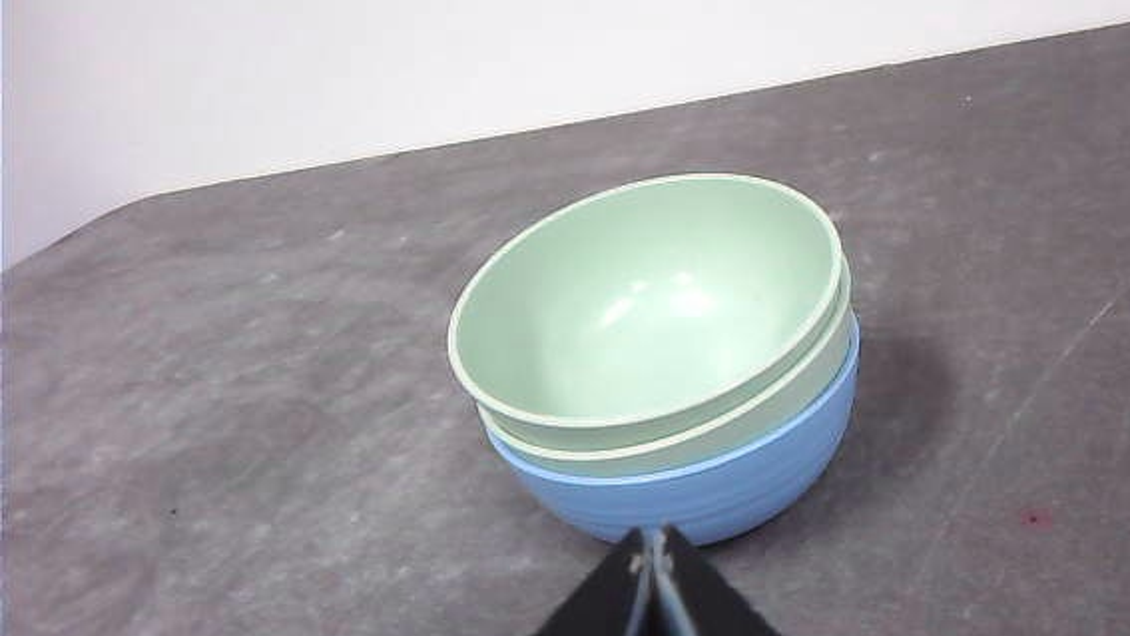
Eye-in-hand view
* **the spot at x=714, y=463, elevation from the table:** 5.5 cm
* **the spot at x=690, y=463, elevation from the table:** 5.7 cm
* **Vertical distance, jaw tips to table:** 12.7 cm
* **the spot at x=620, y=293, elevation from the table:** 4.9 cm
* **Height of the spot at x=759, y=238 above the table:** 7.4 cm
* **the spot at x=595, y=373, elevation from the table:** 2.4 cm
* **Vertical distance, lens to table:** 21.8 cm
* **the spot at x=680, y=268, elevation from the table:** 5.6 cm
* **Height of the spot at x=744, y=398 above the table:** 7.0 cm
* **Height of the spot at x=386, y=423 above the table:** 0.0 cm
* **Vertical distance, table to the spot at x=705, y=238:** 7.1 cm
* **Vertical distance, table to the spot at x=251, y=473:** 0.0 cm
